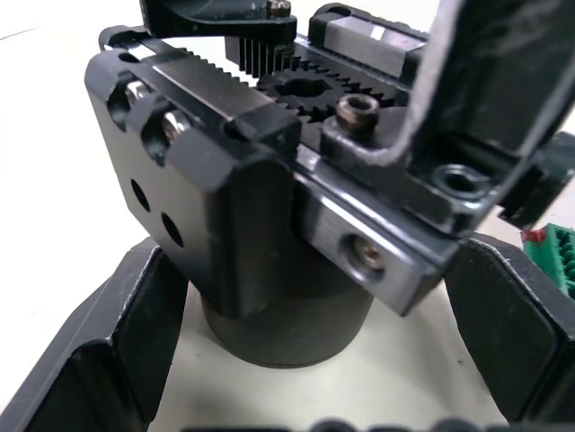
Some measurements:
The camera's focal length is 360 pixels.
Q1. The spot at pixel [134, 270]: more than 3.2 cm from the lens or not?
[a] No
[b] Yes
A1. b

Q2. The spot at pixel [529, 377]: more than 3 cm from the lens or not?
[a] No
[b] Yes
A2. b

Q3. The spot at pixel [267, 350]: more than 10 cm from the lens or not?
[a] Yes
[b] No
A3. b

